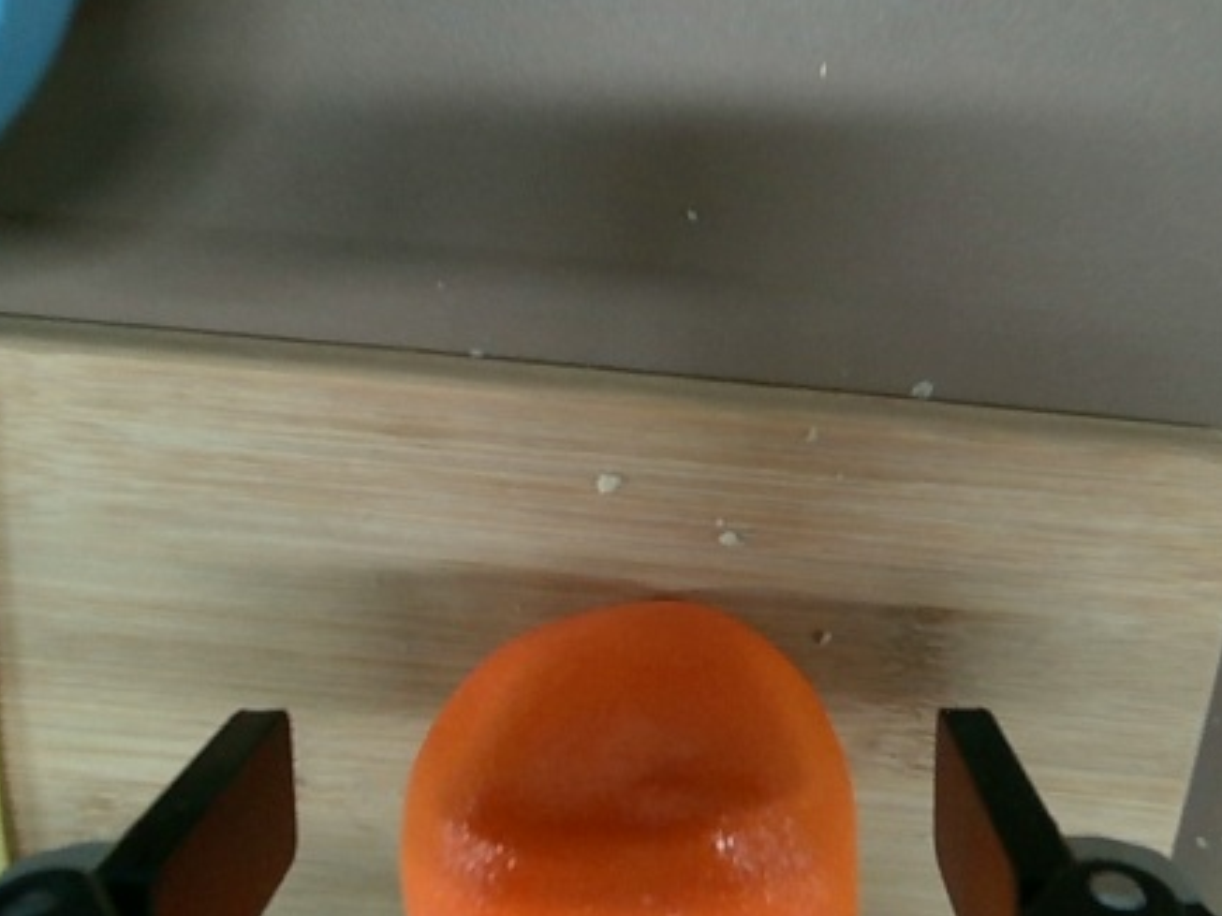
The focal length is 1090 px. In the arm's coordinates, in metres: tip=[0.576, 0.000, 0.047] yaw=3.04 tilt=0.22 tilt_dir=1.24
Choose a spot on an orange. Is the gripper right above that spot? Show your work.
Orange: at (630, 799)
Going straight down, the gripper lands at: (617, 732)
Error right in the image ≈ 0.003 m
Error up in the image ≈ -0.001 m
Image right, in the arm's axes = (cos(yaw), sin(yaw)) = (cos(3.04), sin(3.04)) = (-0.995, 0.101)
Image up, in the arm's axes = (-sin(yaw), cos(yaw)) = (-0.101, -0.995)
Move = error right × image right + error up × image up = 0.003 × (-0.995, 0.101) + (-0.001) × (-0.101, -0.995) = (-0.003, 0.001) m
Target = tip + move = (0.576, 0.000) + (-0.003, 0.001) = (0.573, 0.001) m
Distance to move = √((-0.003)² + 0.001²) = 0.003 m
Lined up (within 0.02 m)? 0.003 < 0.02, so yes
